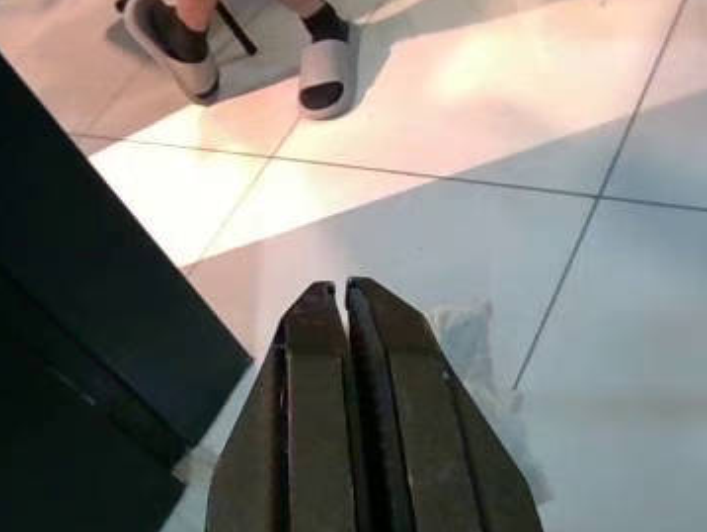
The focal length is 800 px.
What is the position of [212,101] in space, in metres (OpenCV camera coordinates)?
(-0.267, -0.309, 1.487)

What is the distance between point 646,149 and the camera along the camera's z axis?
3.438 feet

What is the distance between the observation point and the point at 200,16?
128.3cm

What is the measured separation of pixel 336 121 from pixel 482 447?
125.7cm

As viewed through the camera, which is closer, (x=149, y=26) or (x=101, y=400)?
(x=101, y=400)

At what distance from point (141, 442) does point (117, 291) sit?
0.185 m

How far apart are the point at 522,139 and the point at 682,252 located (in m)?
0.282

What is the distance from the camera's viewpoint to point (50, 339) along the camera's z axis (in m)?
0.811

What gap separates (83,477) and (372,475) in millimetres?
869

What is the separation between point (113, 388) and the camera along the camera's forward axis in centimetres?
88.6

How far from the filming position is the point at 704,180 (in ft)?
3.247

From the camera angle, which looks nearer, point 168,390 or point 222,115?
point 168,390

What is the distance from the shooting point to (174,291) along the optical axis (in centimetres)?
93.7

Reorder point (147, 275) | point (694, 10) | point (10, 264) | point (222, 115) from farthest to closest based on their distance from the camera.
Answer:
1. point (222, 115)
2. point (694, 10)
3. point (147, 275)
4. point (10, 264)

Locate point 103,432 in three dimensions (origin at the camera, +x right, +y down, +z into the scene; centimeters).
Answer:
(-27.6, 18.4, 87.9)

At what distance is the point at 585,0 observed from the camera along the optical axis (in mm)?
1266

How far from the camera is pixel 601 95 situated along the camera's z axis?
3.721 feet

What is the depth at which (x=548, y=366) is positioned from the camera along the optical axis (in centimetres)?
91.6

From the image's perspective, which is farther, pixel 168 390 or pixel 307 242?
pixel 307 242

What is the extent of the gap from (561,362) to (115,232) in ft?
1.662

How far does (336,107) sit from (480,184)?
320mm

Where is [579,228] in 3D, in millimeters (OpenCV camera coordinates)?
(272, -47, 1012)

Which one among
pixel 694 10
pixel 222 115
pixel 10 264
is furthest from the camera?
pixel 222 115
